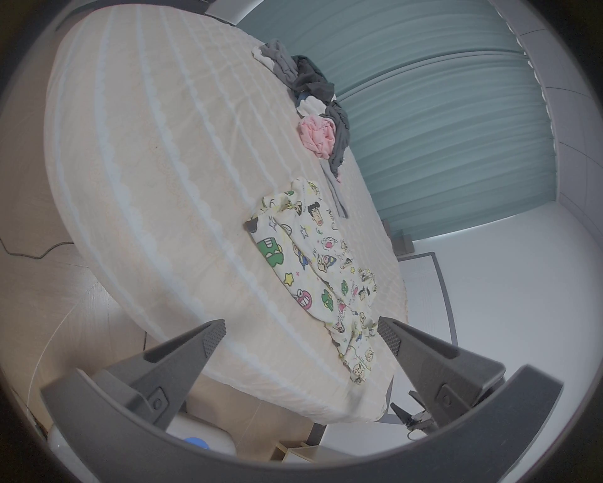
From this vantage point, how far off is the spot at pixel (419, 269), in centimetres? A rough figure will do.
139 cm

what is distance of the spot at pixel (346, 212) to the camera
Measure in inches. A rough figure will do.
24 in

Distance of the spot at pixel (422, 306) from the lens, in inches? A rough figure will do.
43 in

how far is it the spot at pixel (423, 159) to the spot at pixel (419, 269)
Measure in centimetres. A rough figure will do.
106 cm

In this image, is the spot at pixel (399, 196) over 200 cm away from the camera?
no

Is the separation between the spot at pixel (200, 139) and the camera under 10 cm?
no

